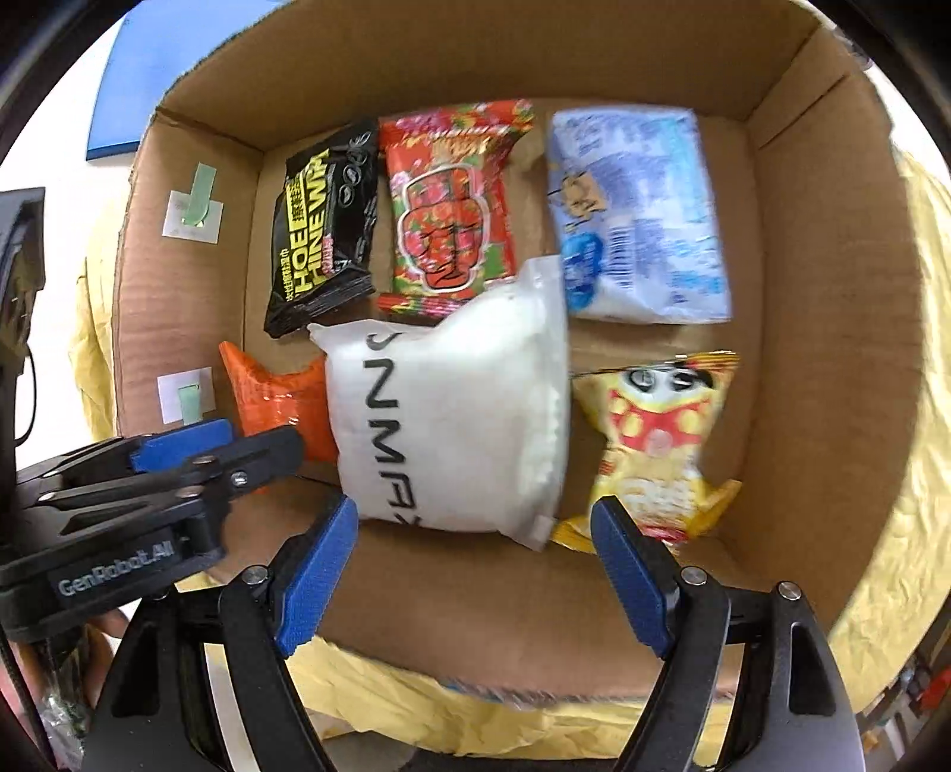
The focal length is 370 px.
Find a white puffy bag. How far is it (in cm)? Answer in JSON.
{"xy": [450, 419], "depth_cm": 13.5}
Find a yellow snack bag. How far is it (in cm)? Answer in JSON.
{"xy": [655, 414], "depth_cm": 12.9}
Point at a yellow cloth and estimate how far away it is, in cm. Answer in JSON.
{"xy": [355, 685], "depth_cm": 24.9}
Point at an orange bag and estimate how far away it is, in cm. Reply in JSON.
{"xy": [268, 400], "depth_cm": 16.1}
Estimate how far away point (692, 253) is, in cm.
11.5
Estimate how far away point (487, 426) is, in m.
0.14
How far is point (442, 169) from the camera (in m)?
0.14
